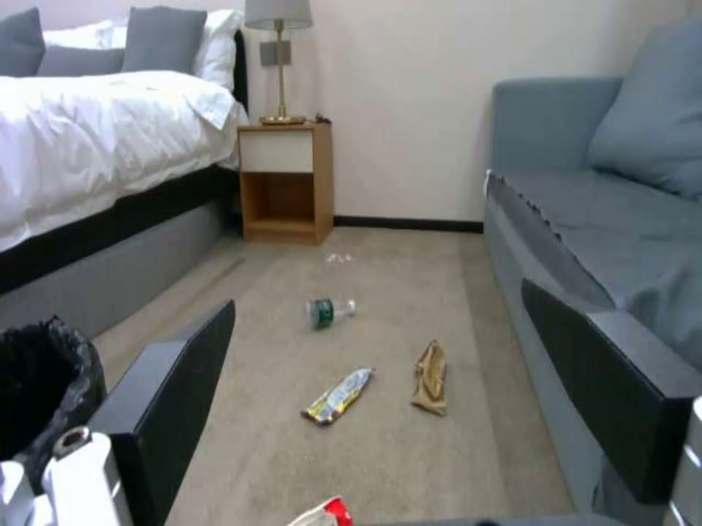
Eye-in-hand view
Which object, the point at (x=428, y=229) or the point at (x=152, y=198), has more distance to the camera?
The point at (x=428, y=229) is deeper.
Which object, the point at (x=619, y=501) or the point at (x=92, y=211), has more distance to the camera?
The point at (x=92, y=211) is deeper.
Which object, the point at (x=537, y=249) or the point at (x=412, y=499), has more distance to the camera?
The point at (x=537, y=249) is deeper.
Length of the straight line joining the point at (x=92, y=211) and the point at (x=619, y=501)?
Around 125.7 centimeters.
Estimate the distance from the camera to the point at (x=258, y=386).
Approximately 88.9 centimeters.
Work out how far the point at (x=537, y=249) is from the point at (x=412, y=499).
My estimate is 48.9 centimeters.
